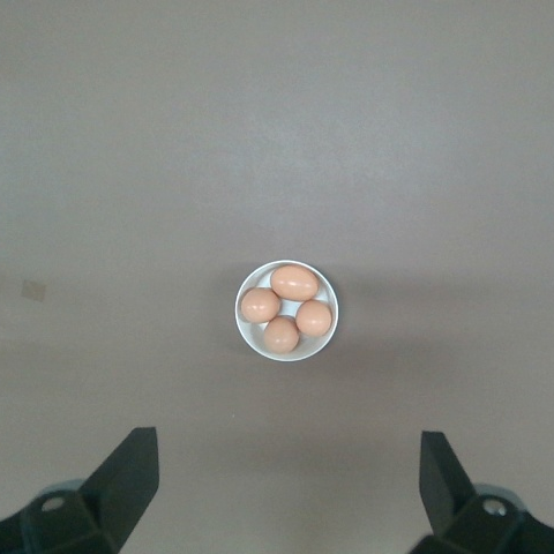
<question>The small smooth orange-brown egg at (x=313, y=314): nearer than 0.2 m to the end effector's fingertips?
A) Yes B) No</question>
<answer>B) No</answer>
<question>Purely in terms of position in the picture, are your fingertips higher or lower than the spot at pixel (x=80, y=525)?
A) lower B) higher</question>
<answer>B) higher</answer>
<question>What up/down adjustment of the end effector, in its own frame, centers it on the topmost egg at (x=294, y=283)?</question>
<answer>up 0.014 m</answer>
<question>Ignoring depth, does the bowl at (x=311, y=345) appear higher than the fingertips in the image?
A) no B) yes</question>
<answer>B) yes</answer>
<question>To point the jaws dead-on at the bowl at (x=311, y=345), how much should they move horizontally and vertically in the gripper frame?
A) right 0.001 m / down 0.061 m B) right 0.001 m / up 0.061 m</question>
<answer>A) right 0.001 m / down 0.061 m</answer>
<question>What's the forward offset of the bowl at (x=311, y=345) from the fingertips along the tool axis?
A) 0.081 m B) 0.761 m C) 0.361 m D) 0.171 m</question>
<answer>C) 0.361 m</answer>
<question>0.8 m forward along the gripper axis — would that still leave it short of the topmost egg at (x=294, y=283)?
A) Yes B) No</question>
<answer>B) No</answer>
